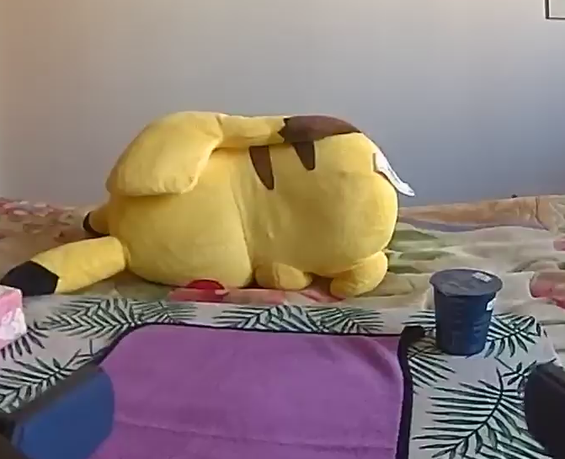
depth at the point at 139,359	56 cm
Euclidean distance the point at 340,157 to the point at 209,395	37 cm
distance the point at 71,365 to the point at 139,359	7 cm
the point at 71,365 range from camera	56 cm
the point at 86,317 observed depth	67 cm
